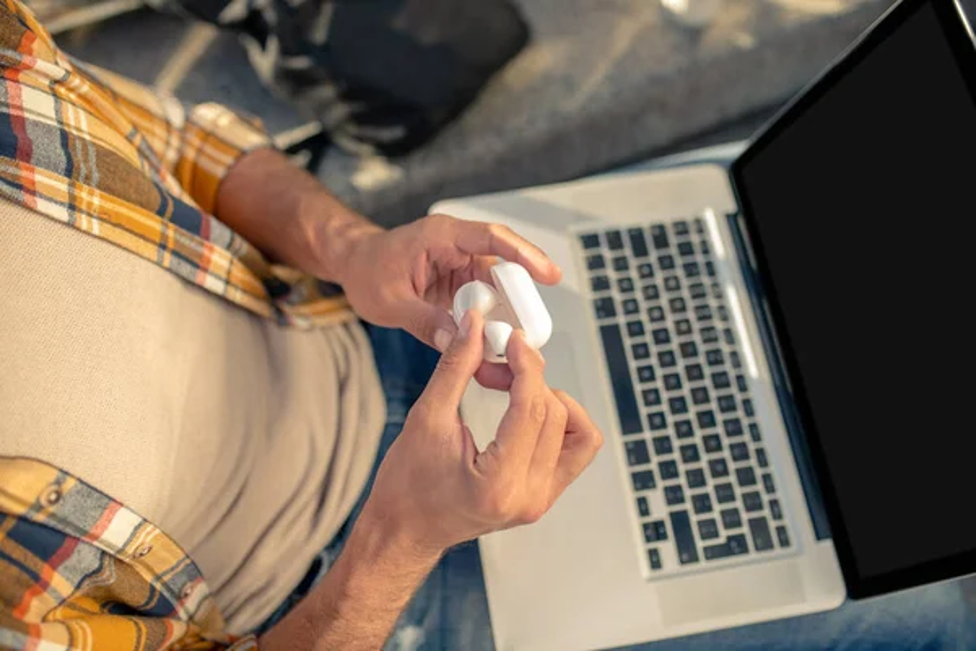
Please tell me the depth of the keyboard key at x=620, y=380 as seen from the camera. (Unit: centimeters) 84.4
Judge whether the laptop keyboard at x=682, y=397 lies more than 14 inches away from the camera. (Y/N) Y.
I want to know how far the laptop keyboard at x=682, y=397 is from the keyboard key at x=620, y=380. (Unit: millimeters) 51
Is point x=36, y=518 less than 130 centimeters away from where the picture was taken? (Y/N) Y.
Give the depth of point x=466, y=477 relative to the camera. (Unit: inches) 25.9
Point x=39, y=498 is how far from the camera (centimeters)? 66.3
